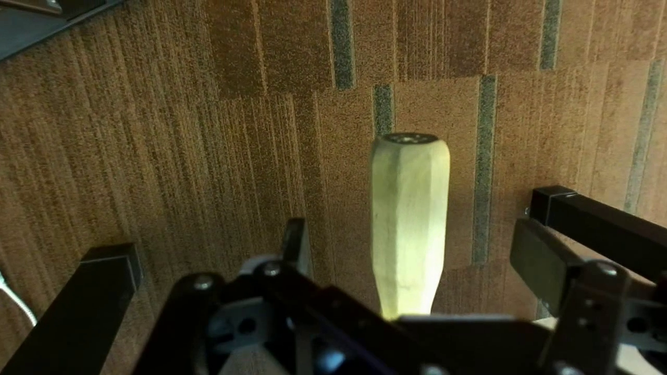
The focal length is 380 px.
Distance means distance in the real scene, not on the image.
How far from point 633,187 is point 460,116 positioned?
0.781 meters

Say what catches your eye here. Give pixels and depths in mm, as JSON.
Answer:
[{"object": "faceted pale tan wooden handle", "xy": [410, 219], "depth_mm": 168}]

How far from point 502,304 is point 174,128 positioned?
122.9 cm

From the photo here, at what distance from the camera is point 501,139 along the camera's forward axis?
45.87 inches

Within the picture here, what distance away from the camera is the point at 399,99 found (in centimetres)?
103.8

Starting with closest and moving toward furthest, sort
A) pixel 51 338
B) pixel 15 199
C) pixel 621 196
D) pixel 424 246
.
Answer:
pixel 424 246, pixel 51 338, pixel 15 199, pixel 621 196

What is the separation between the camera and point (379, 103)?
1.025 m

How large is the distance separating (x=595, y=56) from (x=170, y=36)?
3.922ft

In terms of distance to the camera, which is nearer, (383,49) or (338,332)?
(338,332)

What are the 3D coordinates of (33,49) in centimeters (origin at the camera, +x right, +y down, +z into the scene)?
(-62.5, -28.8, 78.8)

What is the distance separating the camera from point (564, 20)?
3.595 feet

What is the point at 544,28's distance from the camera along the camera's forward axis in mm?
1089

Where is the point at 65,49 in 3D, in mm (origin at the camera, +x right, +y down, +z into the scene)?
(-569, -294, 802)

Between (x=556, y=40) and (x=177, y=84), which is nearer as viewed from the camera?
(x=177, y=84)

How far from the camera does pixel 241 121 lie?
0.937 meters

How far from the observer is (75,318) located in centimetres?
69.8

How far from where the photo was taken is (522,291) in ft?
4.575

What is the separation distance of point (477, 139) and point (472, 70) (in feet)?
0.665
